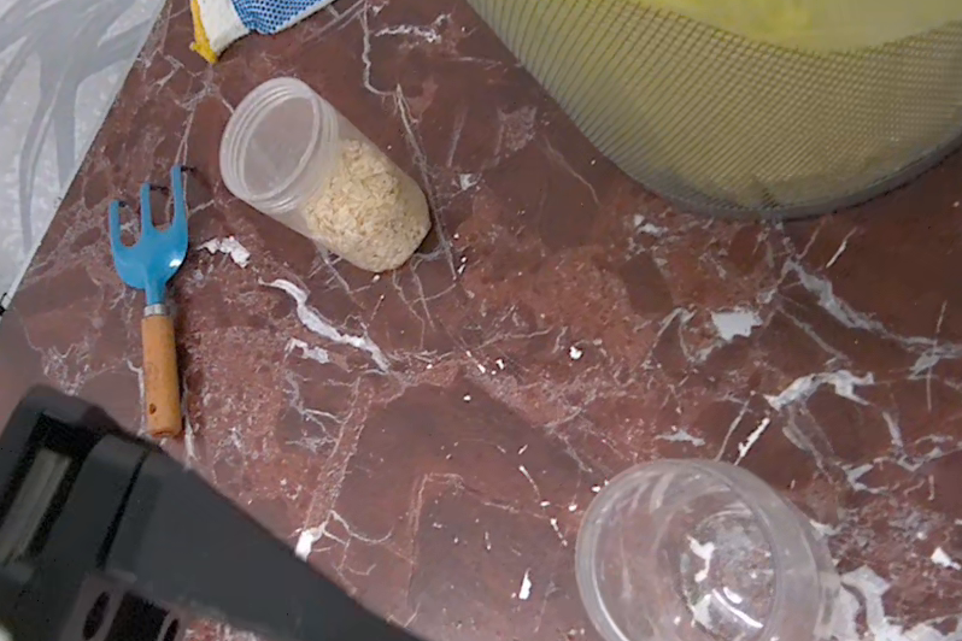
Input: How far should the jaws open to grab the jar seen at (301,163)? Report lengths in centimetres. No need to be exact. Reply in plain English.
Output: Somewhere near 6 centimetres.
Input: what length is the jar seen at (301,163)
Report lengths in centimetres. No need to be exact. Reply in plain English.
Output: Estimated 13 centimetres.
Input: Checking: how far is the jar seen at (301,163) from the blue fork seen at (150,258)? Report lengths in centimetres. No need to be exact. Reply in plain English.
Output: They're about 21 centimetres apart.
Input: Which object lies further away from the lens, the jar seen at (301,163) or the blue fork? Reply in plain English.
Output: The more distant is the blue fork.
